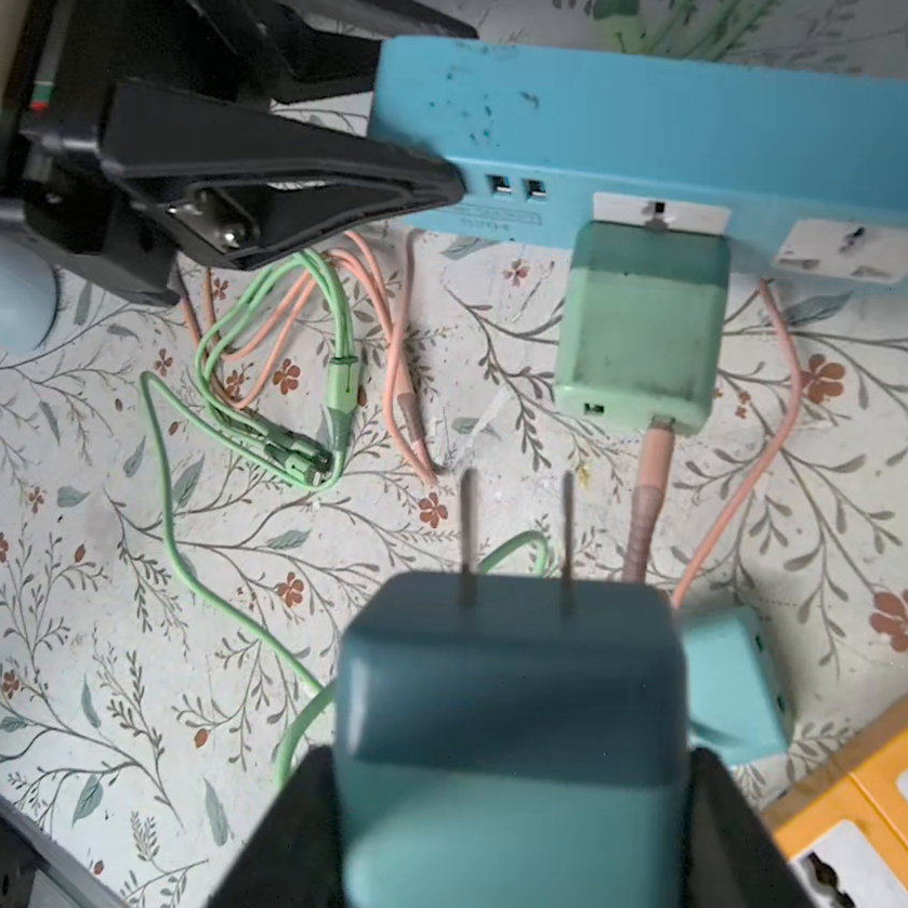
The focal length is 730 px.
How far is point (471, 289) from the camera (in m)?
0.317
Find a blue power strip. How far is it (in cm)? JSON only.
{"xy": [851, 178], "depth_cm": 15.6}
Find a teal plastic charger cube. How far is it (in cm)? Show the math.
Location: (512, 705)
Opposite edges: (338, 801), (684, 816)
Apparent span = sqrt((684 - 338)^2 + (816 - 801)^2) = 346 px
True span ≈ 3.7 cm
Distance = focal length * true span / apparent span = 730 * 3.7 / 346 = 7.8 cm
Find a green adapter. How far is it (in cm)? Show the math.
Location: (642, 326)
Opposite edges: (561, 320), (720, 340)
Apparent span = sqrt((720 - 561)^2 + (340 - 320)^2) = 160 px
True span ≈ 3.7 cm
Distance = focal length * true span / apparent span = 730 * 3.7 / 160 = 16.9 cm
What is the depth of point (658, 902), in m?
0.077
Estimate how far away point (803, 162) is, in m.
0.158
